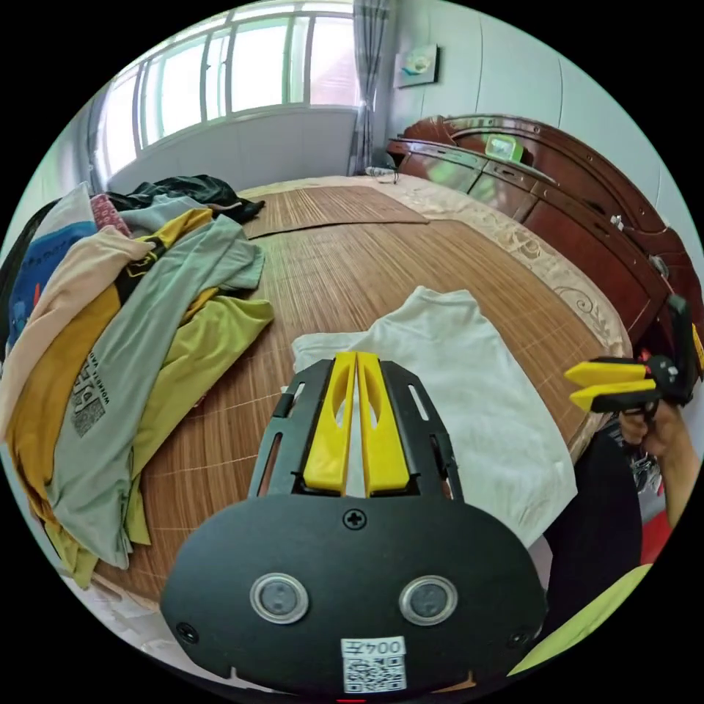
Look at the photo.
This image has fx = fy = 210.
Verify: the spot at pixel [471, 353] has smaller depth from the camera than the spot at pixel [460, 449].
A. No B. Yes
A.
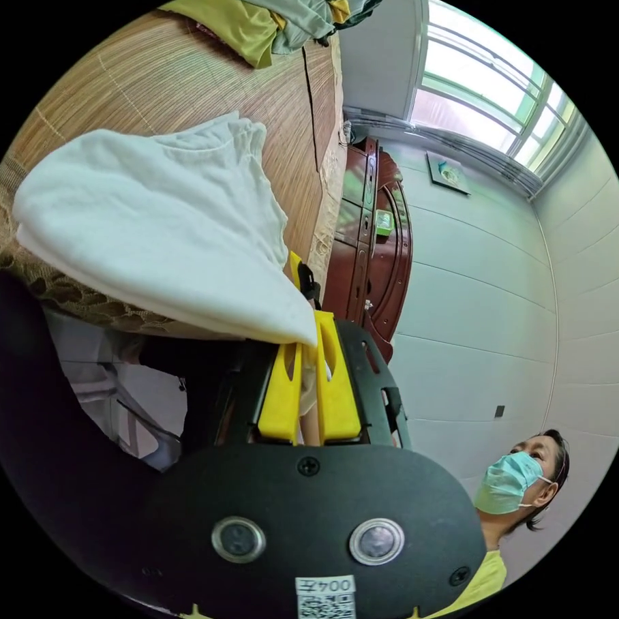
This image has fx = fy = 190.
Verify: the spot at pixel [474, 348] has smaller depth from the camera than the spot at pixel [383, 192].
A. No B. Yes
B.
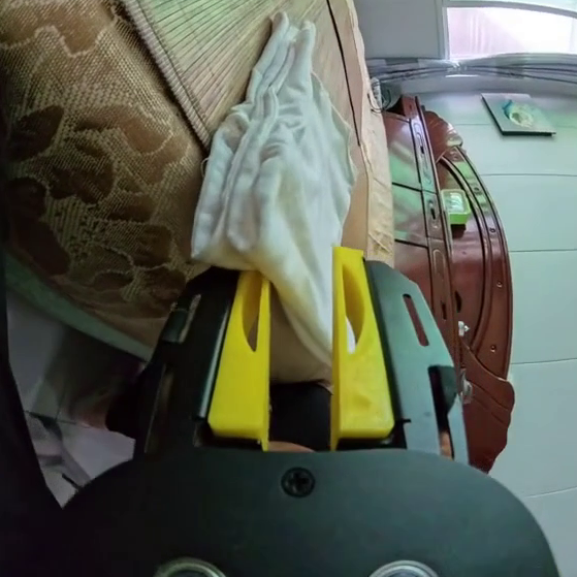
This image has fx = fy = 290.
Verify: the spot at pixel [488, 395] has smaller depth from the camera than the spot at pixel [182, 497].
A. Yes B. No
B.
